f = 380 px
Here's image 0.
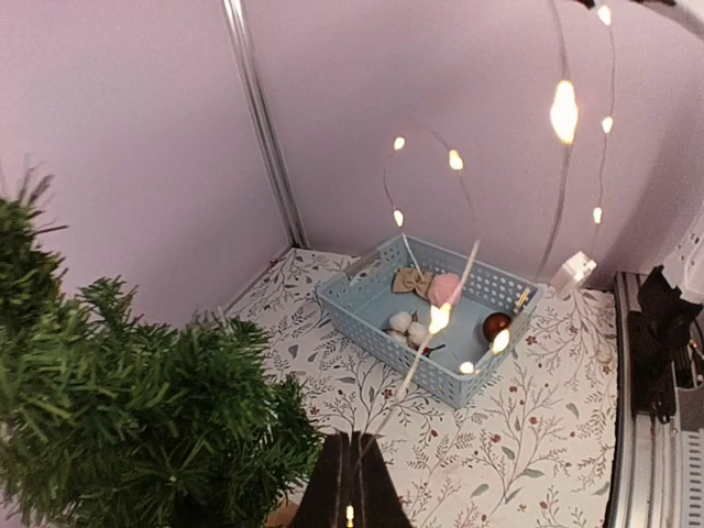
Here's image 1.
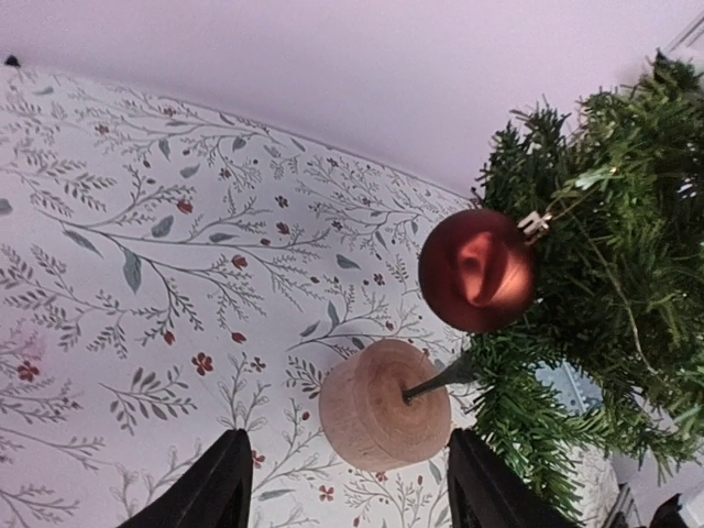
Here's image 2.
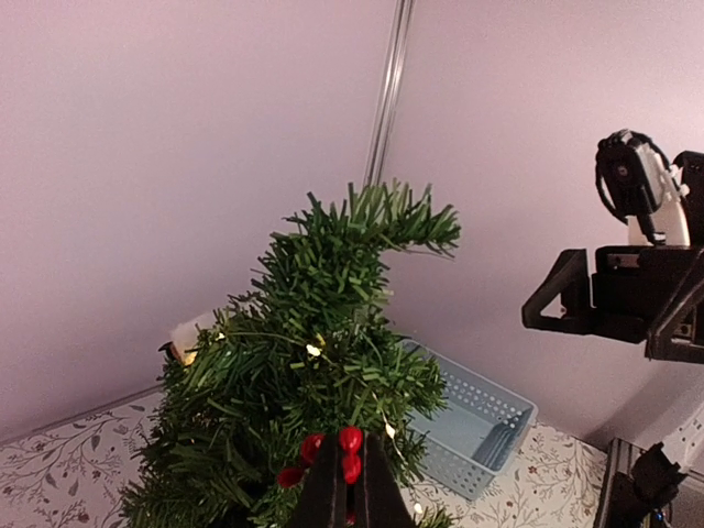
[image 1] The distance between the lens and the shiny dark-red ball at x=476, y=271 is 120 millimeters.
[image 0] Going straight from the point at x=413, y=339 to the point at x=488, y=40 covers 484 millimeters.
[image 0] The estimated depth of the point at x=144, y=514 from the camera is 122 millimeters.
